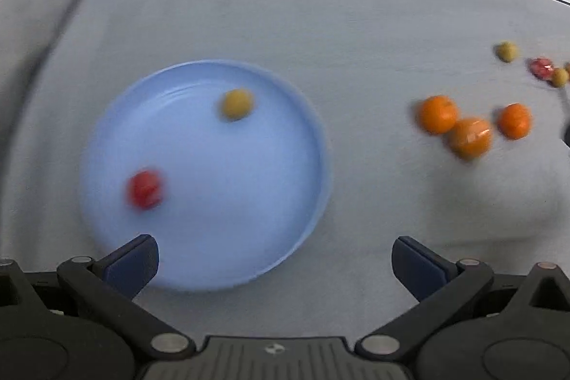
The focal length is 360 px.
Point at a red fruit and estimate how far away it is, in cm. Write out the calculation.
Position in the image: (145, 188)
Opposite edges: (144, 169), (144, 210)
Span in the image = 210 - 169 = 41 px
Real span ~ 3.2 cm
Distance from the camera = focal length * real span / span in the image = 360 * 3.2 / 41 = 28.1 cm
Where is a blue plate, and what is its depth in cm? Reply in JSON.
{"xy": [288, 139], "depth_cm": 30.3}
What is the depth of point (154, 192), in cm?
26.1
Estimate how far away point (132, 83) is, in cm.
33.0
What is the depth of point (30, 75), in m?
0.286
